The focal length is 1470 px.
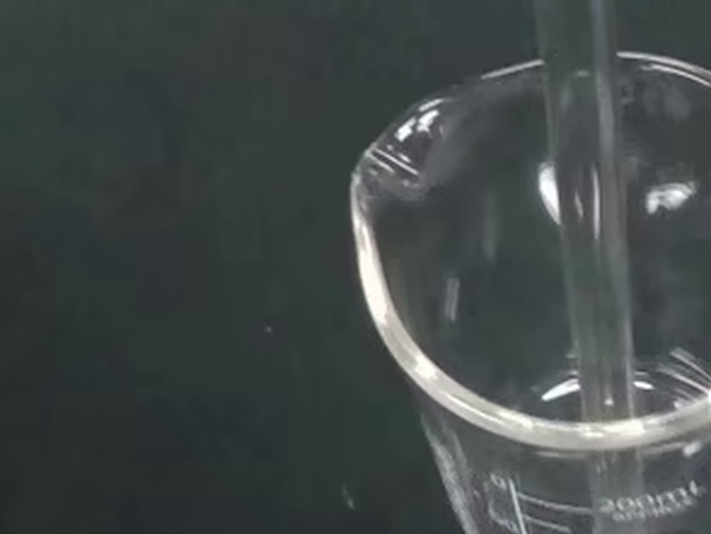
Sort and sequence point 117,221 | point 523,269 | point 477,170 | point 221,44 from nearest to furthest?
1. point 477,170
2. point 523,269
3. point 117,221
4. point 221,44

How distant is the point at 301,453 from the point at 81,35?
0.15m

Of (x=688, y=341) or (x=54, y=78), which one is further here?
(x=54, y=78)

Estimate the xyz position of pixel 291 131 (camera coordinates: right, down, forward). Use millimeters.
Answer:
(-16, -34, 372)

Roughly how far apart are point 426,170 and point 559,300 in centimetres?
5.7

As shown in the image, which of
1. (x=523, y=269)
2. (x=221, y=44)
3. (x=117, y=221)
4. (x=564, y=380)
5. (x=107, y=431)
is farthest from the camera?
(x=221, y=44)

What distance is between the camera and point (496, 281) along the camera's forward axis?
27.0 cm

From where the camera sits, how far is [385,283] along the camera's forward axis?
0.735 feet

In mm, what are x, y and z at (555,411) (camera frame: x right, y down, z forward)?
(42, 30, 314)

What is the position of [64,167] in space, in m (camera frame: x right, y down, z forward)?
(-0.076, -0.026, 0.381)

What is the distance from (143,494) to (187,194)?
0.264 ft

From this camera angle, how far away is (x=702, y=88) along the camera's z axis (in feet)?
0.75

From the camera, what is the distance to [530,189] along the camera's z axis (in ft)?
0.84

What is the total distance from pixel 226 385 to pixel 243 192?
0.05 meters

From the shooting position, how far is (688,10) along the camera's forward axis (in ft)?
1.20

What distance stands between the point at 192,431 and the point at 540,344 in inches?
3.29

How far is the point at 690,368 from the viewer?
0.956ft

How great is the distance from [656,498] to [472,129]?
66 mm

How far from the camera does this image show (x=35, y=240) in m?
0.37

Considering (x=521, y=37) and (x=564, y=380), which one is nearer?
(x=564, y=380)

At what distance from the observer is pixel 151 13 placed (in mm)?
405

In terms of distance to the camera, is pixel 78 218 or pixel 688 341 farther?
pixel 78 218

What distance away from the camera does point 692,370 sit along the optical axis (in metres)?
0.29
